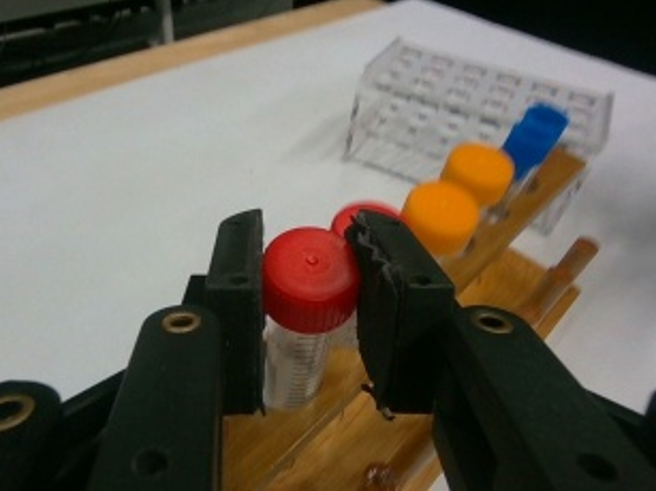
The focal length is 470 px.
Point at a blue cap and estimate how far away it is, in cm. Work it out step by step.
Location: (537, 133)
Edges: (515, 125), (547, 153)
Span in the image = √((547 − 515)² + (153 − 125)²) = 43 px
True span ≈ 1.5 cm
Distance = focal length × true span / span in the image = 470 × 1.5 / 43 = 16.4 cm
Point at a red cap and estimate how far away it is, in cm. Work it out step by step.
Location: (310, 276)
Edges: (310, 227), (310, 334)
Span in the image = 334 − 227 = 107 px
True span ≈ 2.3 cm
Distance = focal length × true span / span in the image = 470 × 2.3 / 107 = 10.1 cm
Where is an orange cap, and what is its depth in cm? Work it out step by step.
Location: (439, 216)
Edges: (414, 188), (466, 241)
Span in the image = √((466 − 414)² + (241 − 188)²) = 74 px
True span ≈ 2.1 cm
Distance = focal length × true span / span in the image = 470 × 2.1 / 74 = 13.3 cm
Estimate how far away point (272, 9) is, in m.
2.357
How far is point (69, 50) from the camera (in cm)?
192.3
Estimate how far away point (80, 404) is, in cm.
6.7
